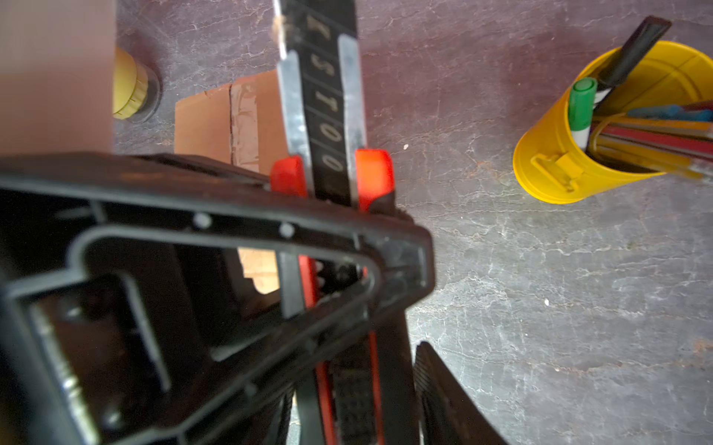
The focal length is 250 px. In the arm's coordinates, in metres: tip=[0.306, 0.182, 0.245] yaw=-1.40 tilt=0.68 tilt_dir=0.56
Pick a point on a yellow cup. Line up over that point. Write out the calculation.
Yellow cup: at (558, 173)
Where the gripper would land: (404, 288)
Gap right in the picture ≈ 0.141 m
Gap up in the picture ≈ 0.101 m
Picture right, in the arm's axes = (cos(yaw), sin(yaw)) = (cos(-1.40), sin(-1.40)) = (0.170, -0.985)
Picture up, in the arm's axes = (-sin(yaw), cos(yaw)) = (0.985, 0.170)
Move = gap right × picture right + gap up × picture up = 0.141 × (0.170, -0.985) + 0.101 × (0.985, 0.170) = (0.123, -0.122) m
Target = tip + move = (0.306, 0.182) + (0.123, -0.122) = (0.429, 0.060) m
Distance to move = √(0.123² + (-0.122)²) = 0.173 m
Lined up before the move (within 0.02 m)? 0.173 ≥ 0.02, so no
